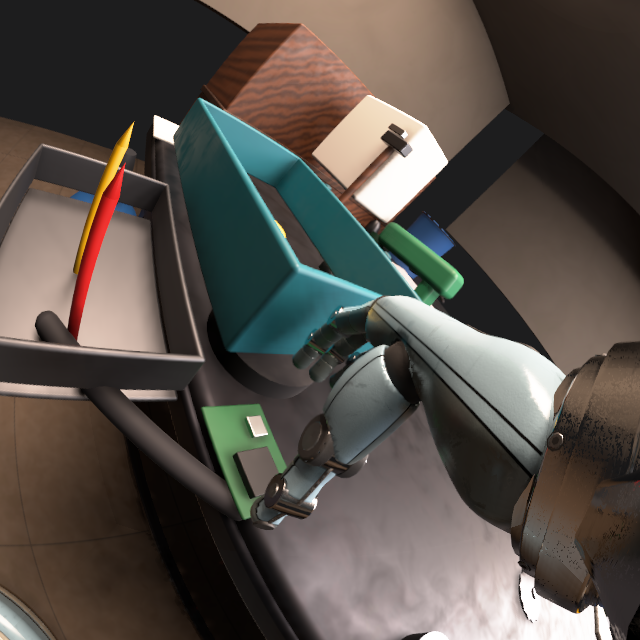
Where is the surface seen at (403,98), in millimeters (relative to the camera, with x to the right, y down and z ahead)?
(594, -1576, 1685)

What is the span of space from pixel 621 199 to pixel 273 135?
4.028 meters

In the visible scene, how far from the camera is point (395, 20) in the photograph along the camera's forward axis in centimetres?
114.8

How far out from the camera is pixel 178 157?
41.5 cm

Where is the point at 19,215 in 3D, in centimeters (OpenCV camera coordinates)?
(-31.0, -10.8, 18.6)

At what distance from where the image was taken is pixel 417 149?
71.4 centimetres

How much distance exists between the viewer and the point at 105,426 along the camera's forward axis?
0.767m

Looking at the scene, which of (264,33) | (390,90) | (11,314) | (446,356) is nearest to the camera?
(446,356)

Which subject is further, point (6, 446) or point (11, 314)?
point (6, 446)

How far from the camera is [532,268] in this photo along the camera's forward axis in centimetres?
288.5

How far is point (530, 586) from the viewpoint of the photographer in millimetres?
292

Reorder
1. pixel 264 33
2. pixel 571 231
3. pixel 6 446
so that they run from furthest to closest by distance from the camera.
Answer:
pixel 571 231 > pixel 264 33 > pixel 6 446

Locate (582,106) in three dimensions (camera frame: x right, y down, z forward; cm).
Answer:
(184.7, -150.2, 114.6)

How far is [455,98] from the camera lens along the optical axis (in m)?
1.796

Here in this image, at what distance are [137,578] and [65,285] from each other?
0.862m

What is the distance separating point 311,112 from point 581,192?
3.665 meters

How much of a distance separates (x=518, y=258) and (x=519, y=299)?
0.498 m

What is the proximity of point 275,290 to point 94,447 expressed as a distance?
926mm

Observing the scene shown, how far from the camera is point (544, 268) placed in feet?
9.144

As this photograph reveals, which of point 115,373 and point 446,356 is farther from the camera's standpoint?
point 115,373

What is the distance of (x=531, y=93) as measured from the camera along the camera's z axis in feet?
5.093

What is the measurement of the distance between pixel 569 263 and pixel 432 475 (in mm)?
3597

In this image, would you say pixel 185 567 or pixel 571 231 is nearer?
pixel 185 567
